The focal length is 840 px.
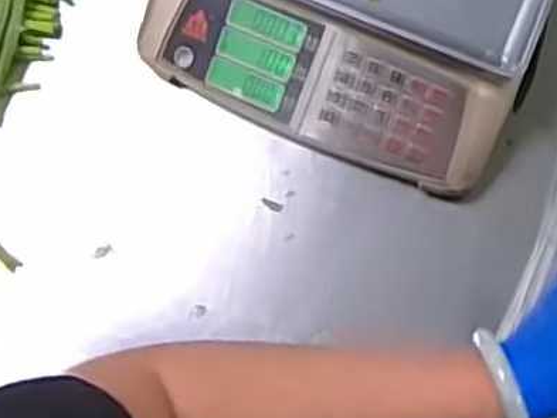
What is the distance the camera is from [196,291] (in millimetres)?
722

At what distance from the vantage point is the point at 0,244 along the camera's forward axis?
28.82 inches

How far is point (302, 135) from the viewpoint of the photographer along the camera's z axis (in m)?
0.710

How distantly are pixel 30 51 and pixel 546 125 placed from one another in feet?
1.485

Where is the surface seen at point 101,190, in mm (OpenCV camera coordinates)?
(-150, -17, 740)

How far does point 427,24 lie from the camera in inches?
25.53

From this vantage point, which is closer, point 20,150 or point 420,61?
point 420,61

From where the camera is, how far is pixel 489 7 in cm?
63.7

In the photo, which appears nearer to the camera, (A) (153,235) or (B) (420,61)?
(B) (420,61)

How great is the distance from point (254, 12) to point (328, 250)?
0.683ft

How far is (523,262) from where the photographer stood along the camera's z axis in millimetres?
701

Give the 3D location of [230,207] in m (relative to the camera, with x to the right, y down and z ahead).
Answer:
(-0.040, -0.002, 0.725)

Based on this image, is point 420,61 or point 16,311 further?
point 16,311

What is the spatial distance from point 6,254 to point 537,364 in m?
0.450

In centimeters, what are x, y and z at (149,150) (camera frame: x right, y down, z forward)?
(-11.1, -5.1, 74.2)

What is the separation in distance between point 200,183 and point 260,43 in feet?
0.434

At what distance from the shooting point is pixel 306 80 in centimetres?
69.1

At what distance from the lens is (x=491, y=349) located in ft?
1.622

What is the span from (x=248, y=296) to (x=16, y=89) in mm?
268

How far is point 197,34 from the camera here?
0.695m
